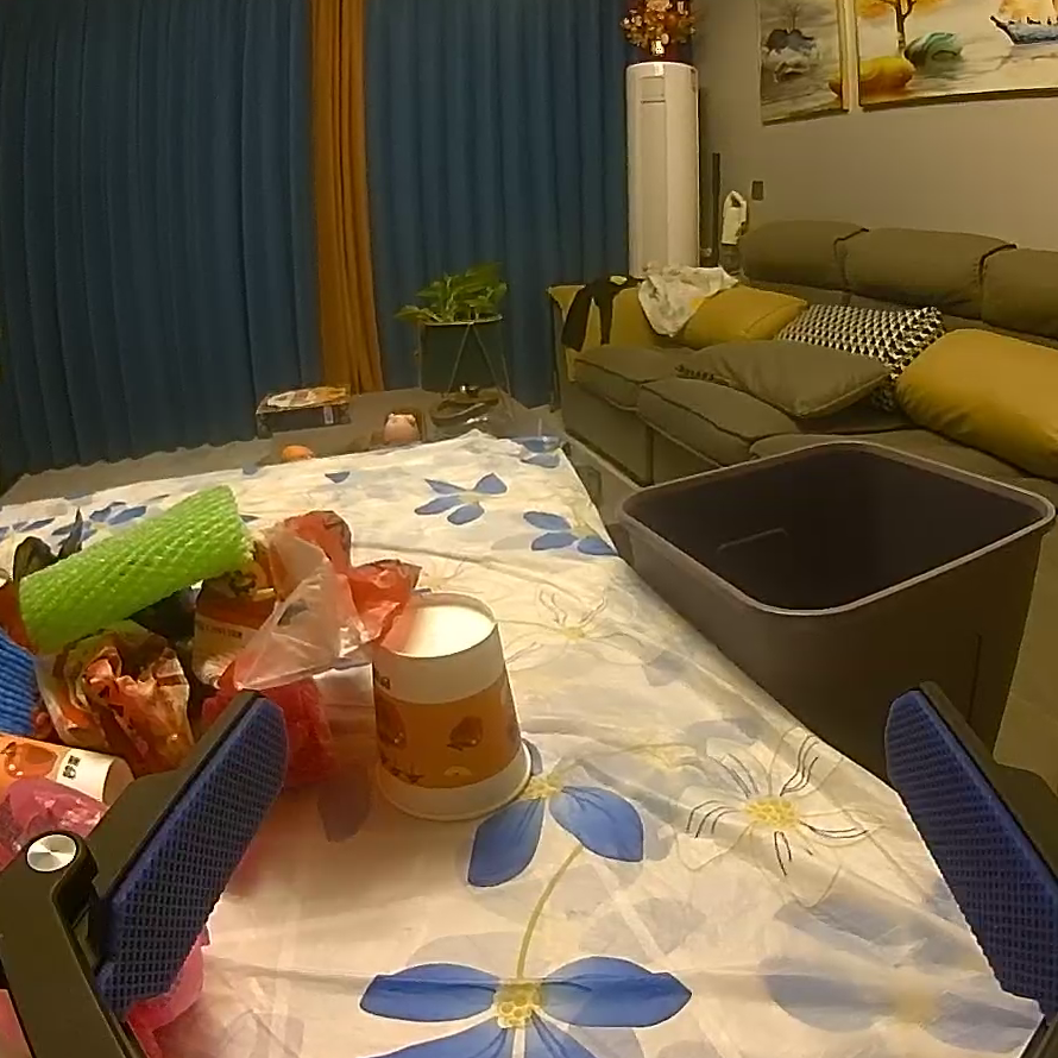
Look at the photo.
1. Seen from the wrist camera, is moving the upside-down paper cup toward the grey bin near (x=836, y=552) a move to the right or to the left?
right
2. Measured from the camera, is the grey bin near (x=836, y=552) farther or closer than the upside-down paper cup?
farther
3. Would a finger opening of 2 cm be wide enough for the upside-down paper cup? (yes/no)
no
4. Starting at the upside-down paper cup in the picture, would you move down or up to reach the grey bin near (x=836, y=552)?
up
